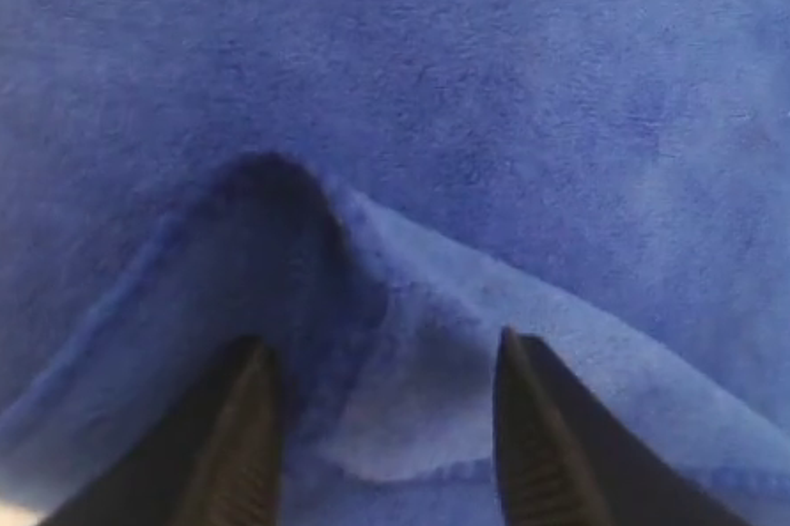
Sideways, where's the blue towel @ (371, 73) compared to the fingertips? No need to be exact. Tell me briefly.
It comes to 2 millimetres left.
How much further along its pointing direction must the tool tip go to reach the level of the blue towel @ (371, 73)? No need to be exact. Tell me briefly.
33 millimetres in the pointing direction.
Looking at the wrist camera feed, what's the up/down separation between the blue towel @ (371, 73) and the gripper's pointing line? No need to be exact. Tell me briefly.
About 37 millimetres up.
